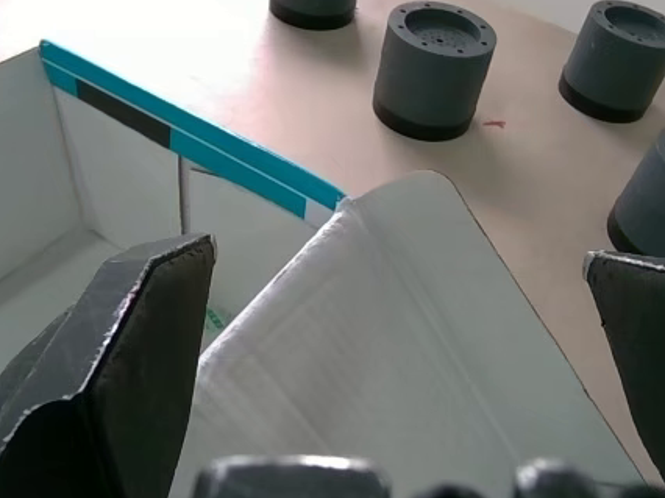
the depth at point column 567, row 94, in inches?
19.4 inches
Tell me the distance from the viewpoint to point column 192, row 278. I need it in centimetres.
9.1 centimetres
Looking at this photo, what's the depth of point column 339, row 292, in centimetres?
17.2 centimetres
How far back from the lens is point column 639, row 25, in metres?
0.460 metres
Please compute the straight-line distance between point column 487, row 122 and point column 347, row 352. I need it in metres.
0.339 metres
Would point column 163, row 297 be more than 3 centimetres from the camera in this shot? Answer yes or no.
yes
